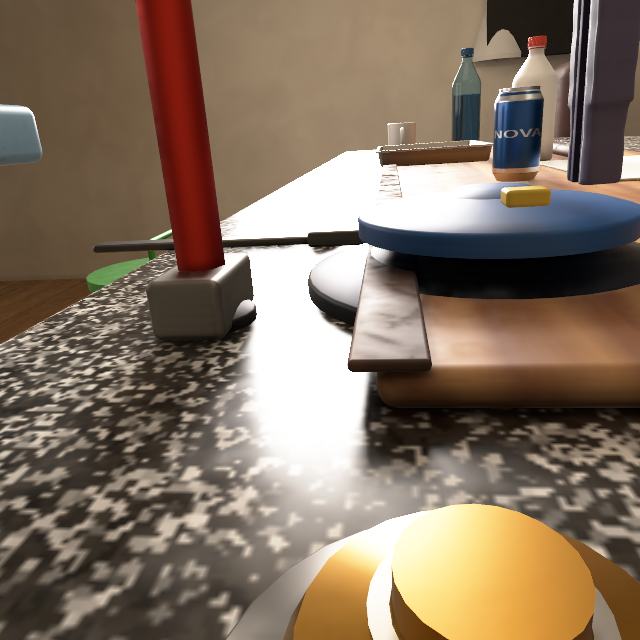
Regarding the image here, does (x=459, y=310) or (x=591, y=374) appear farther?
(x=459, y=310)

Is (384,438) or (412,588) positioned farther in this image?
(384,438)

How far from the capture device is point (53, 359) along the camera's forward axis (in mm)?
271

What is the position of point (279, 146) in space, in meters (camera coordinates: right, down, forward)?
(-0.310, -1.328, 4.086)

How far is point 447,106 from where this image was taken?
151.50 inches

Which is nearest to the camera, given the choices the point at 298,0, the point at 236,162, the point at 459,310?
the point at 459,310

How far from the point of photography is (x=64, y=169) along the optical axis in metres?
4.355

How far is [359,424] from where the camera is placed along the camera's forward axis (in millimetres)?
191

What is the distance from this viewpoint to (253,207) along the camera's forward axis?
0.798 meters

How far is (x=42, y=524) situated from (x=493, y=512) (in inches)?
5.00

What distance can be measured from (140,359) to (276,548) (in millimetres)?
153

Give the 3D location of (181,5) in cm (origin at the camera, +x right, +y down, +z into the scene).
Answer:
(-6.5, -14.8, 25.1)

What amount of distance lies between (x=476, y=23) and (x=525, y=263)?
4029mm

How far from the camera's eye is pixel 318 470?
16.7cm

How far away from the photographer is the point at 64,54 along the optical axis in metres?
4.051

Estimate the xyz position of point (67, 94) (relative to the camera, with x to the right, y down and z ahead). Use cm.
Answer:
(-196.3, -175.3, 414.9)

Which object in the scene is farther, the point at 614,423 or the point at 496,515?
the point at 614,423

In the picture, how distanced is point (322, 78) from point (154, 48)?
398.3 centimetres

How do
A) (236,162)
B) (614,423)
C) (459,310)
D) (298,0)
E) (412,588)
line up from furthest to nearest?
(236,162) > (298,0) > (459,310) > (614,423) > (412,588)

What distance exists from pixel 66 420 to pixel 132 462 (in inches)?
1.91

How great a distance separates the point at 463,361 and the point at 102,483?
12.9 cm

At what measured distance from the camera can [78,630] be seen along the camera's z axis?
117 millimetres

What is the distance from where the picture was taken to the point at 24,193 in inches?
175.87
